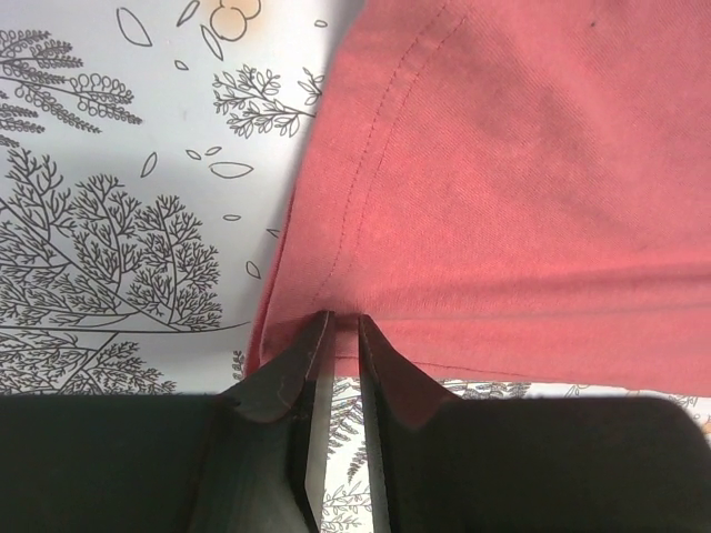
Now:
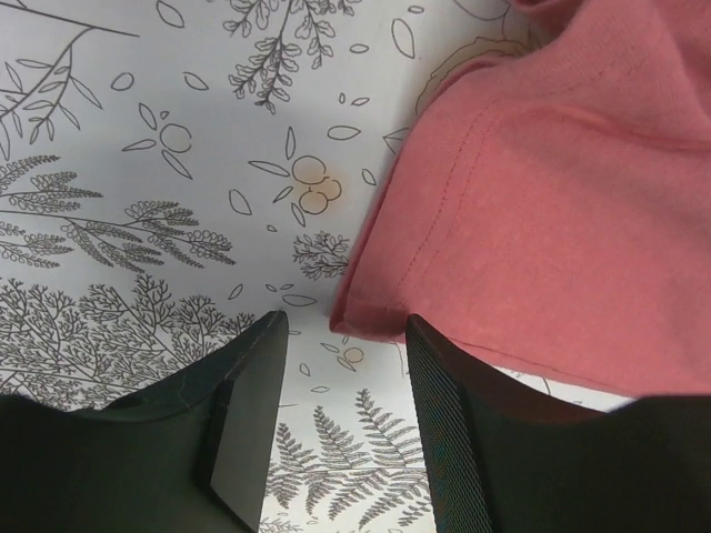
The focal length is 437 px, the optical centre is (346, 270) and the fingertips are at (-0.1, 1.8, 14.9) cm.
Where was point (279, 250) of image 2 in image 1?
[195, 97]
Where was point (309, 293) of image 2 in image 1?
[242, 158]
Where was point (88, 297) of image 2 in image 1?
out of view
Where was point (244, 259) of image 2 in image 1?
[153, 114]
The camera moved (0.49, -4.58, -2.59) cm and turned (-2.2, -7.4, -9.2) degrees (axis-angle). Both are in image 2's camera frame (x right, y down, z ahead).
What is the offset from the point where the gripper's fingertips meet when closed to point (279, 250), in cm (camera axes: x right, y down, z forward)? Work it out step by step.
Same point in image 1: (195, 97)
Lens distortion: small
Without the rotation = (195, 97) rotated by (2.2, 7.4, 9.2) degrees = (284, 66)
Disparity in y = 66 - 250 = -184 px
Pixels from centre = 66 - 270 = -204 px
Depth = (focal length * move down - pixels from centre * move ahead) / disparity = (437 * (-4.58) - (-204) * (-2.59)) / (-184) = (-2001.46 - 528.36) / (-184) = -2529.82 / (-184) = 13.7 cm
Right of the camera = (x - centre x) * depth / focal length = (279 - 346) * 13.7 / 437 = -2.1 cm
Down from the camera = (y - centre y) * depth / focal length = (250 - 270) * 13.7 / 437 = -0.6 cm
Offset = (right, down, depth) - fingertips = (-2.1, -0.6, 13.7) - (-0.1, 1.8, 14.9) = (-2.0, -2.4, -1.2) cm
Between the fingers? no
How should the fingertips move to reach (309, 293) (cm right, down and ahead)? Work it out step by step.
Same point in image 1: (242, 158)
Lens distortion: small
Without the rotation = (242, 158) rotated by (2.2, 7.4, 9.2) degrees = (319, 132)
Disparity in y = 132 - 293 = -161 px
Pixels from centre = 132 - 270 = -138 px
Depth = (focal length * move down - pixels from centre * move ahead) / disparity = (437 * (-4.58) - (-138) * (-2.59)) / (-161) = (-2001.46 - 357.42) / (-161) = -2358.88 / (-161) = 14.7 cm
Right of the camera = (x - centre x) * depth / focal length = (309 - 346) * 14.7 / 437 = -1.2 cm
Down from the camera = (y - centre y) * depth / focal length = (293 - 270) * 14.7 / 437 = 0.8 cm
Offset = (right, down, depth) - fingertips = (-1.2, 0.8, 14.7) - (-0.1, 1.8, 14.9) = (-1.1, -1.0, -0.2) cm
Between the fingers? maybe
